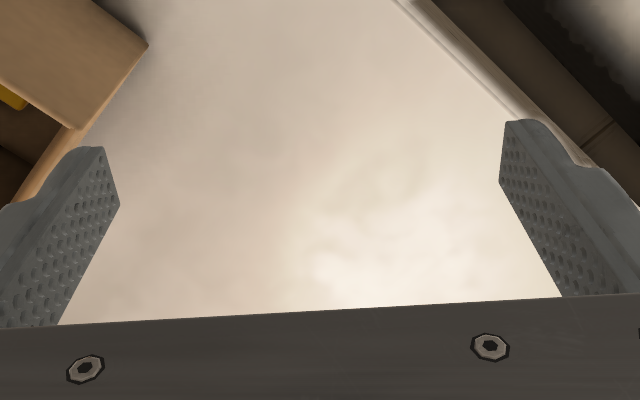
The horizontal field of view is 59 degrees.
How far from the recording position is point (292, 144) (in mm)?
281

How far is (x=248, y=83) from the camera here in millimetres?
264

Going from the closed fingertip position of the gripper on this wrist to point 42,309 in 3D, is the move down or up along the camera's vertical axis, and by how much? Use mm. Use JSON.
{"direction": "down", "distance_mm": 34}

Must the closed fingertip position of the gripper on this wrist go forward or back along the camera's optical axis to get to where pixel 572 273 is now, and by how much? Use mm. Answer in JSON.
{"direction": "back", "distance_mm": 45}

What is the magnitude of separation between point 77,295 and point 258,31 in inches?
7.42

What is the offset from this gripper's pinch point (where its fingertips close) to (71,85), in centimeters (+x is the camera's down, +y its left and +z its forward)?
(-2.8, 7.8, 2.6)

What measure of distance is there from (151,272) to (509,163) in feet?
0.745

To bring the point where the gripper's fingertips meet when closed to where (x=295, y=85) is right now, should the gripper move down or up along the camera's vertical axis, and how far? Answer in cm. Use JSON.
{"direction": "up", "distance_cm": 4.3}

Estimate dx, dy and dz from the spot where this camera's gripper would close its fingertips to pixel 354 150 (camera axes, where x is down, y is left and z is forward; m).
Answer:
(-0.014, -0.021, 0.119)

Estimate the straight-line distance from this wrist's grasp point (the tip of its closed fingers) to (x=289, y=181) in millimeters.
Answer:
129

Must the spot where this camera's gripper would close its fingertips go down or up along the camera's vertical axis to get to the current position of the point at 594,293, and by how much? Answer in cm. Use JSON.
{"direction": "down", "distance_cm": 2.8}

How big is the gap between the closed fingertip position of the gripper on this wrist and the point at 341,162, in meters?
0.124

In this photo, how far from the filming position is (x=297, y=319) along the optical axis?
7.7cm

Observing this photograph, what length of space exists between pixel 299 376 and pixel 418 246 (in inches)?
9.95

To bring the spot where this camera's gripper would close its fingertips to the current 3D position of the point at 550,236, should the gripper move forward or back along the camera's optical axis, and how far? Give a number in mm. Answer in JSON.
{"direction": "back", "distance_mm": 34}

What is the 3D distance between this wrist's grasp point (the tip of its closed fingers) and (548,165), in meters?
0.065

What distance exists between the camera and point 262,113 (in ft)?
0.891

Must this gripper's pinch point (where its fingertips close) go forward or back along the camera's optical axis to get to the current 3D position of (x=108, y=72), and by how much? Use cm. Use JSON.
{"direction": "forward", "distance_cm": 4.8}

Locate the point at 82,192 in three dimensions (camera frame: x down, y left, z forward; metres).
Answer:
(-0.002, 0.059, 0.142)

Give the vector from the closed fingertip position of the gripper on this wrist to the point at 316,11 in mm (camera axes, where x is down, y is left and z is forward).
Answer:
(-71, -3, 84)
